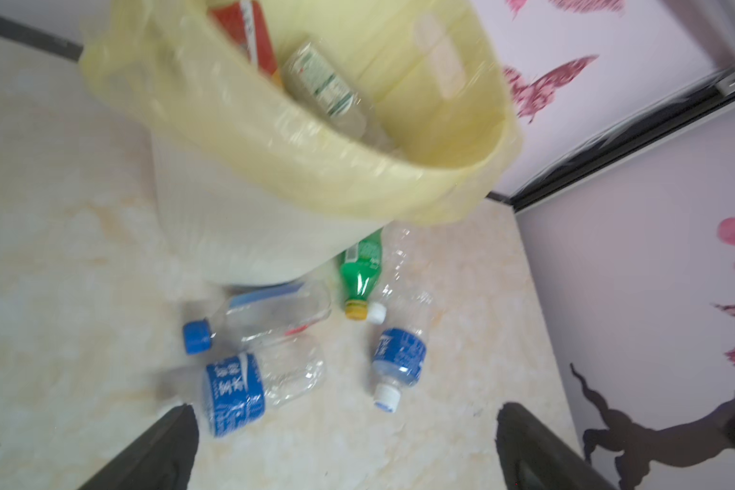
gripper approach offset of the blue cap (inches): 7.5
fingers to the pale yellow bag liner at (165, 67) forward along the tool axis (inches): 3.8
the blue cap lateral side relative to the gripper: left
EE-frame vertical error the pale yellow bag liner (inches; positive means down): -3.5
the green bottle camera distance (inches): 17.1
the pale yellow bag liner left/right from fingers (inches; count right as positive): -3.0
